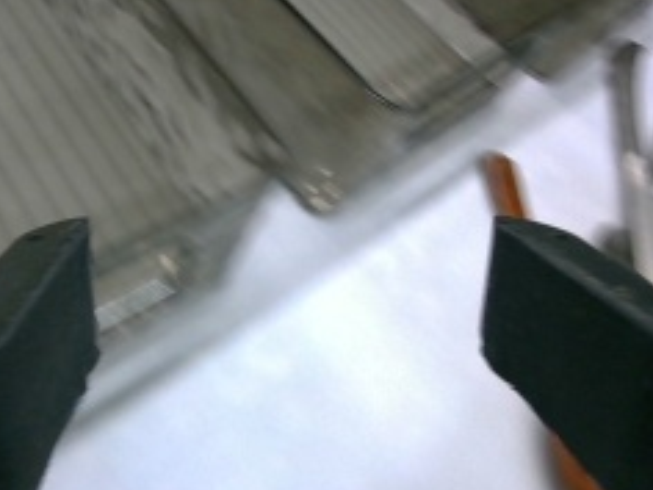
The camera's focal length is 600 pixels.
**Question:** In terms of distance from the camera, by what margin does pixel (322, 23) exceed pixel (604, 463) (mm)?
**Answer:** 242 millimetres

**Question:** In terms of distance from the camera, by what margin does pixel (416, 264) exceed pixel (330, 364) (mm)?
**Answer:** 37 millimetres

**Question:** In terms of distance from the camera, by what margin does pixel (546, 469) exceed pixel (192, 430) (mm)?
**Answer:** 43 millimetres

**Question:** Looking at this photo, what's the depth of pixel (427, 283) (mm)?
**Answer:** 272 millimetres

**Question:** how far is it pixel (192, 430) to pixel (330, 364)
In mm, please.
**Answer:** 60 millimetres

